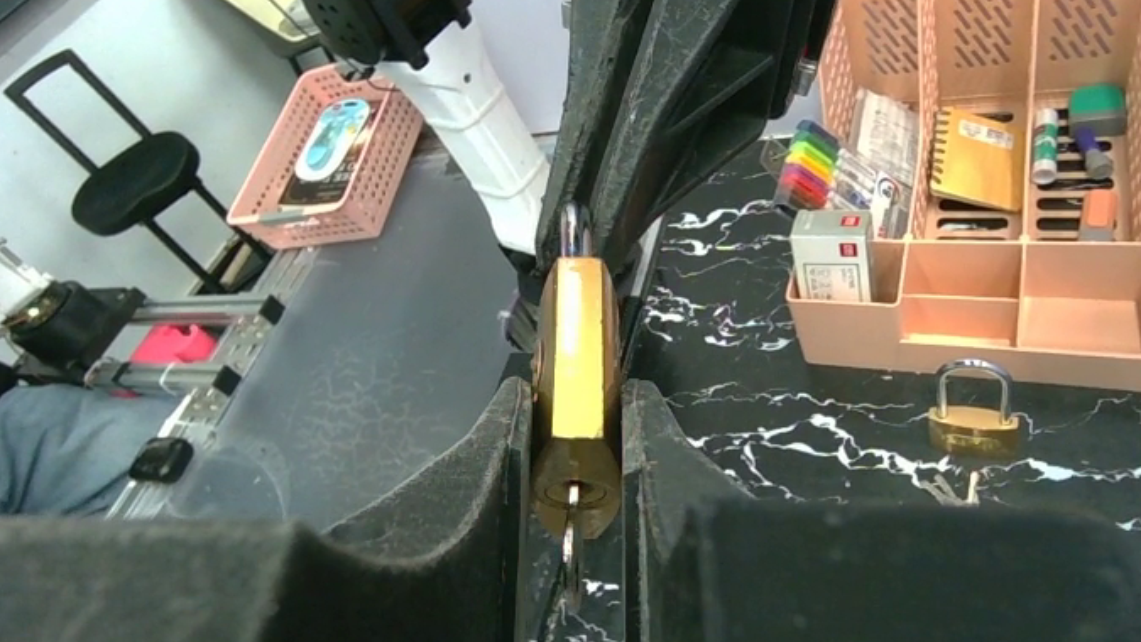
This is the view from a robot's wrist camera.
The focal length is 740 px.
width across the small box at (829, 232): 2.2 inches
depth reading for the small box at (829, 232): 21.1 inches
the brass padlock at (977, 433) depth estimate: 19.9 inches
